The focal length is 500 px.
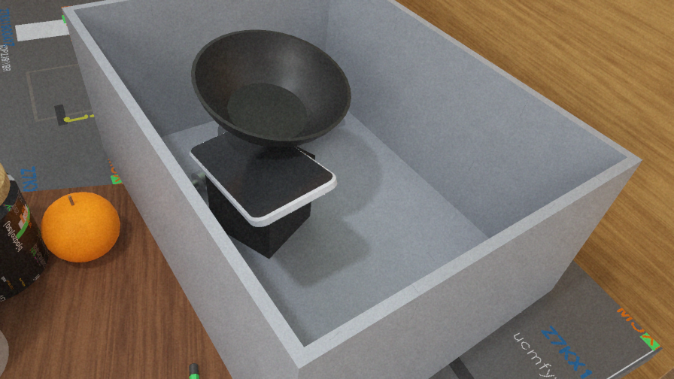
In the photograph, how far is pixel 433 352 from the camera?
1.198ft

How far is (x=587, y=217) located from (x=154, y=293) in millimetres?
364

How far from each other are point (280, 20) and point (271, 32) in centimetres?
14.6

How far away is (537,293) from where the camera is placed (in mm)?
458

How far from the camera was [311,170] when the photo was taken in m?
0.38

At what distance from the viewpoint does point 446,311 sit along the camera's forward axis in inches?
12.47

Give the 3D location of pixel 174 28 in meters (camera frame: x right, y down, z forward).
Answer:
(-0.167, -0.166, 0.514)

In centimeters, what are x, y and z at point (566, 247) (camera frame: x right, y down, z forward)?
(18.7, 4.8, 40.8)

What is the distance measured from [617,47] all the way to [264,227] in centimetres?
40.3

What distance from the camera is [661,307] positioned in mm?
551

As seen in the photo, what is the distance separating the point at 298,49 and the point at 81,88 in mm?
350

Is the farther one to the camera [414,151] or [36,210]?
[414,151]

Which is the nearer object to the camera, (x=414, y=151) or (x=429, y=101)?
(x=429, y=101)

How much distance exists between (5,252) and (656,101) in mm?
601

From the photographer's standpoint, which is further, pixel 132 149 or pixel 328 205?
pixel 328 205

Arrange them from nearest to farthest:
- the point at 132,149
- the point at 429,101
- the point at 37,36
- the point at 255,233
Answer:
1. the point at 132,149
2. the point at 255,233
3. the point at 429,101
4. the point at 37,36

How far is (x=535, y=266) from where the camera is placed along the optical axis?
0.38 metres

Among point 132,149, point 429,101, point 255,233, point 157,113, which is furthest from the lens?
point 157,113

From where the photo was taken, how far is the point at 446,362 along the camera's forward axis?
0.41 m

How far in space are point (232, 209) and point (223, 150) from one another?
2.33 inches

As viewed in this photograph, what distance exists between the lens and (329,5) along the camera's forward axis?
2.011 ft

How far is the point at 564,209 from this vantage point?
329 millimetres

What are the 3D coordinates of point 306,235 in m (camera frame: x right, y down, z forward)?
(-0.031, 0.047, 0.504)
